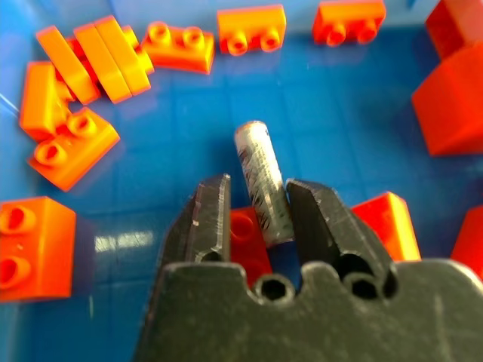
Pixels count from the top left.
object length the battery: 0.046 m
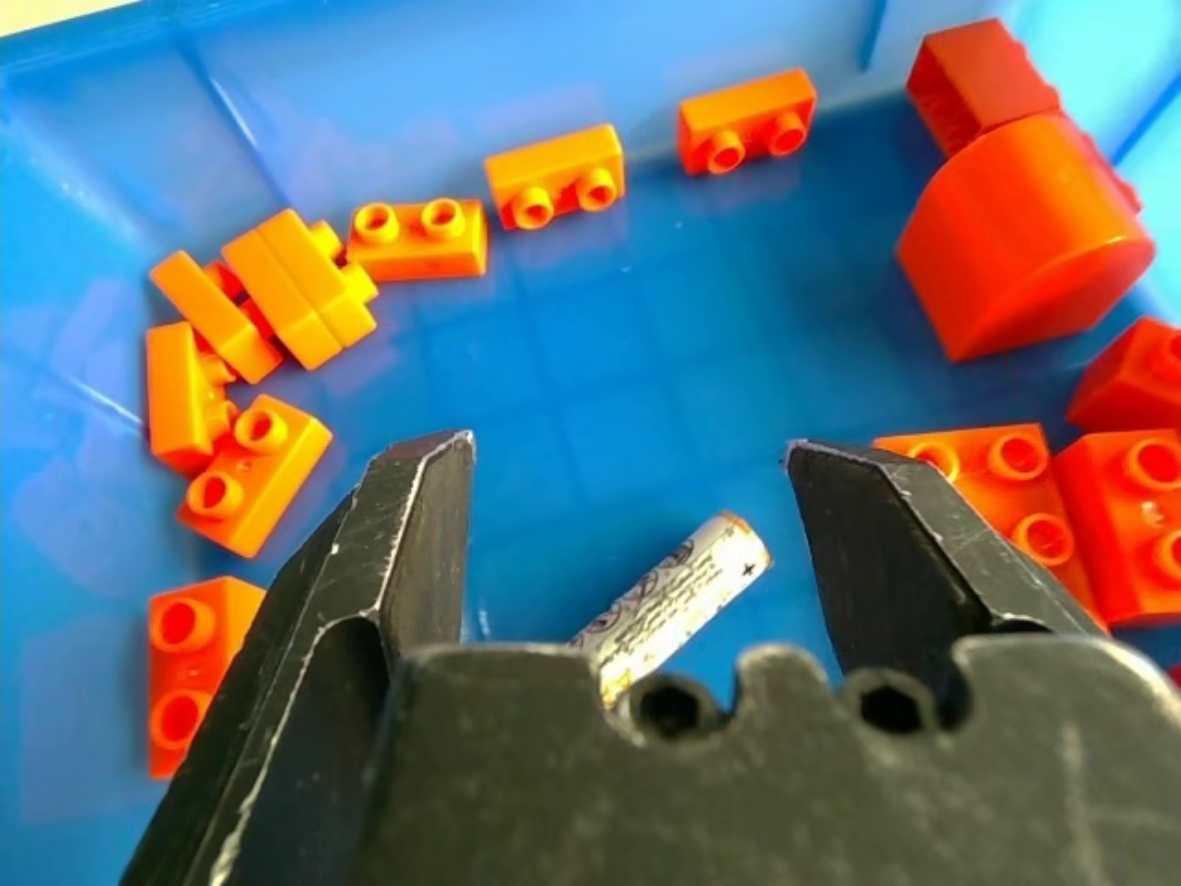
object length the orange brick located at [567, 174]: 0.031 m
